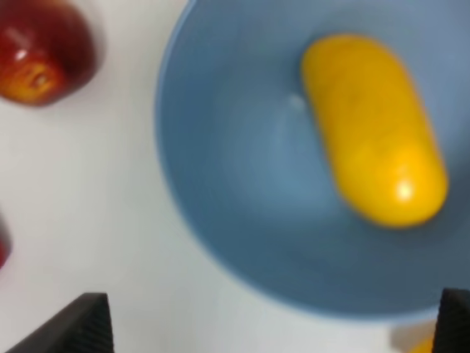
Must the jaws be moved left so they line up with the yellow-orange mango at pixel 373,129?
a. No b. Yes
a. No
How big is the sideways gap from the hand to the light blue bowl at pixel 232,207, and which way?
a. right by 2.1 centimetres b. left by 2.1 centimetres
b. left by 2.1 centimetres
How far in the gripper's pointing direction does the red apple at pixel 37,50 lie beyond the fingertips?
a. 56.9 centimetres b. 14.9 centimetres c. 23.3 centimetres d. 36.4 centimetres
c. 23.3 centimetres
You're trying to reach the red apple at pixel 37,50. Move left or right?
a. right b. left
b. left
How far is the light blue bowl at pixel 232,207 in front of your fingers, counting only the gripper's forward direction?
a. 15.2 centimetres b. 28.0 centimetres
a. 15.2 centimetres
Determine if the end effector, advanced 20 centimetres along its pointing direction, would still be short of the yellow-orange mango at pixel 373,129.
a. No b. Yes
a. No
